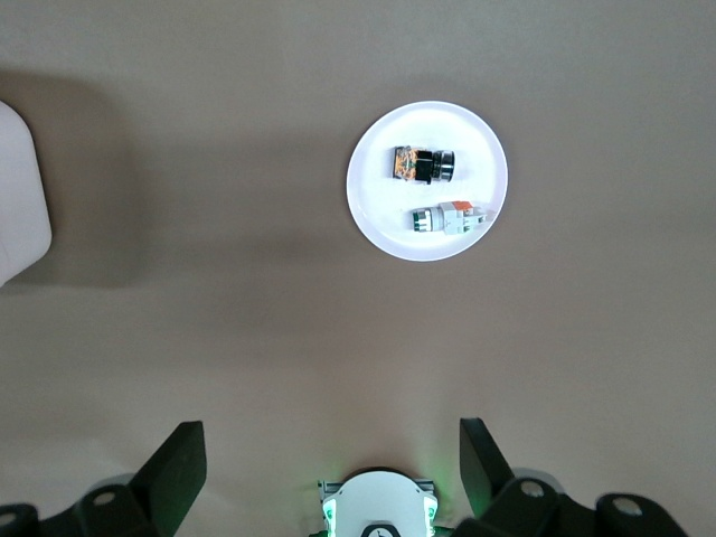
Should the hand be moved left or right to match up with the plate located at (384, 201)?
Answer:
Right!
wrist camera vertical offset from the gripper's centerline to the plate
Answer:
I'd say 9.9 cm up.
Would the plate remain out ahead of the end effector after it moves 20 cm forward? Yes or no?
Answer:
yes
